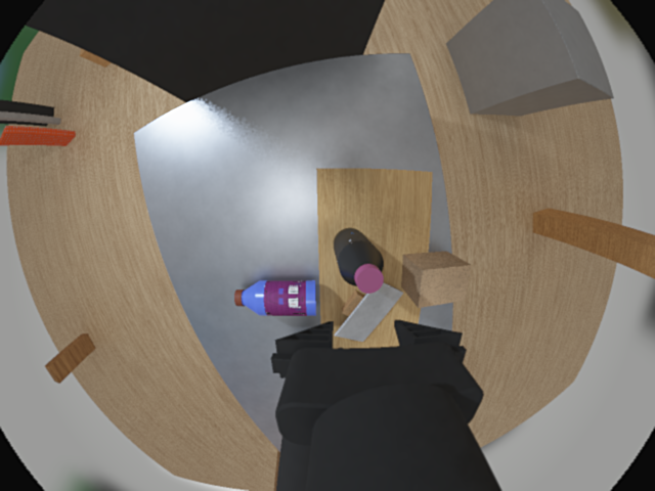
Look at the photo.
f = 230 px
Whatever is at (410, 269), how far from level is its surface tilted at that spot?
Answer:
90 degrees
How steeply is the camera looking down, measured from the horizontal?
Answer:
75 degrees
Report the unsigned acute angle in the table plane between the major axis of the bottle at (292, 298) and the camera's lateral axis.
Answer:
1 degree
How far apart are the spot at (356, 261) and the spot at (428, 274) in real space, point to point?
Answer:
0.138 m
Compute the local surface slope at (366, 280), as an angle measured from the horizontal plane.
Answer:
0 degrees
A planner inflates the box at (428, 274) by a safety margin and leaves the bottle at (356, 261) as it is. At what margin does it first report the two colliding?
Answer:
0.072 m
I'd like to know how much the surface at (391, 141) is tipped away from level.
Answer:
0 degrees
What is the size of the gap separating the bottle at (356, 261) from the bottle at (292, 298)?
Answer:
0.053 m
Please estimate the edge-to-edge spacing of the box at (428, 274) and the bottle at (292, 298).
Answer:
0.162 m
